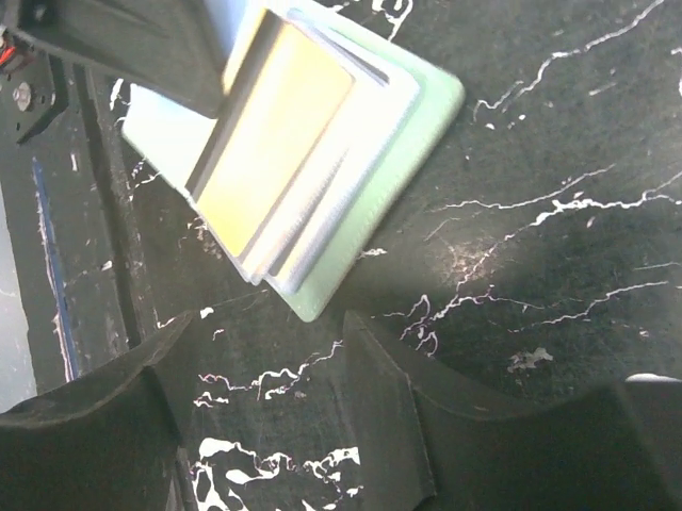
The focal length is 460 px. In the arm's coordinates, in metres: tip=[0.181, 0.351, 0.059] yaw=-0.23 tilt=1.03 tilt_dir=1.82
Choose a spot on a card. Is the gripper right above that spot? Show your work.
Card: at (273, 138)
Going straight down, the gripper lands at: (320, 304)
Error right in the image ≈ -0.013 m
Error up in the image ≈ 0.064 m
Image right, in the arm's axes = (cos(yaw), sin(yaw)) = (cos(-0.23), sin(-0.23)) = (0.974, -0.228)
Image up, in the arm's axes = (-sin(yaw), cos(yaw)) = (0.228, 0.974)
Move = error right · image right + error up · image up = -0.013 · (0.974, -0.228) + 0.064 · (0.228, 0.974) = (0.002, 0.065) m
New position = tip + move = (0.181, 0.351) + (0.002, 0.065) = (0.183, 0.416) m
Distance to move = √(0.002² + 0.065²) = 0.065 m
Lined up (within 0.02 m)? 0.065 ≥ 0.02, so no
